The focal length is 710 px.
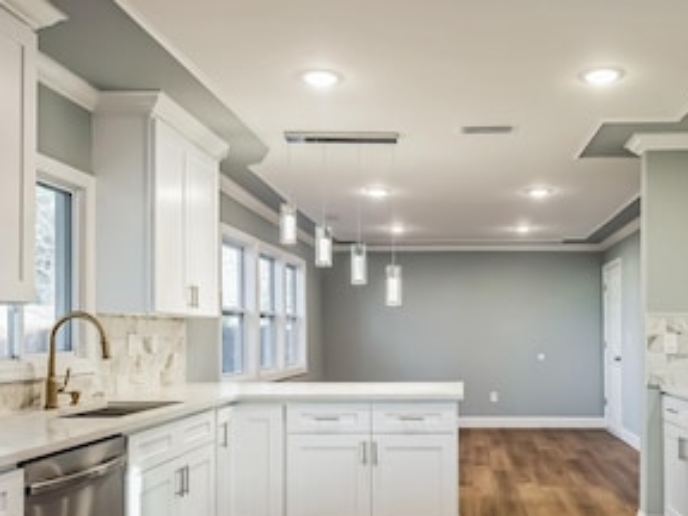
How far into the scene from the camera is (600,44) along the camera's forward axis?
9.45 feet

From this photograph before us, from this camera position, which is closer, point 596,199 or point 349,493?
point 349,493

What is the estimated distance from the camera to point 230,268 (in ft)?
20.3

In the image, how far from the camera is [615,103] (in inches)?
140

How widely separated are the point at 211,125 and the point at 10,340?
5.31ft

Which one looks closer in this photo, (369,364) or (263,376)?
(263,376)

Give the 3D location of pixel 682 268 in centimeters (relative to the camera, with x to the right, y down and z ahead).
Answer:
(204, 6, 404)

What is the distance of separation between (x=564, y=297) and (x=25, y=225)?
725 cm

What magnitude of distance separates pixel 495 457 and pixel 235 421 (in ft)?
12.2

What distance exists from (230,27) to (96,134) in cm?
118

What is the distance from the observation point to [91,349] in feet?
12.0

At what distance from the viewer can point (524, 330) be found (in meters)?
8.78

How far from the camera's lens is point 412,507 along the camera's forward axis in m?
3.62

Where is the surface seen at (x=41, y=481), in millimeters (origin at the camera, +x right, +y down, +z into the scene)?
(-885, 676, 2220)

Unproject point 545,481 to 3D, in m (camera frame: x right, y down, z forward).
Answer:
(1.67, 1.84, 5.52)

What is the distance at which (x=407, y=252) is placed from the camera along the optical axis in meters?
9.17

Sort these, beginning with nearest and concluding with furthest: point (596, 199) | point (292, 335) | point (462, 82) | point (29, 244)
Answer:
point (29, 244), point (462, 82), point (596, 199), point (292, 335)

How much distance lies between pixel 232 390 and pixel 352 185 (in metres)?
2.33

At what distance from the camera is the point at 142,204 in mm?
3712

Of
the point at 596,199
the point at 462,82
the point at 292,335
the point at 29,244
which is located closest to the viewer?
the point at 29,244

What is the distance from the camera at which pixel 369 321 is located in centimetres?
916

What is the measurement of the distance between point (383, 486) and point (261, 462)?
25.7 inches

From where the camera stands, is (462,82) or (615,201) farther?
(615,201)
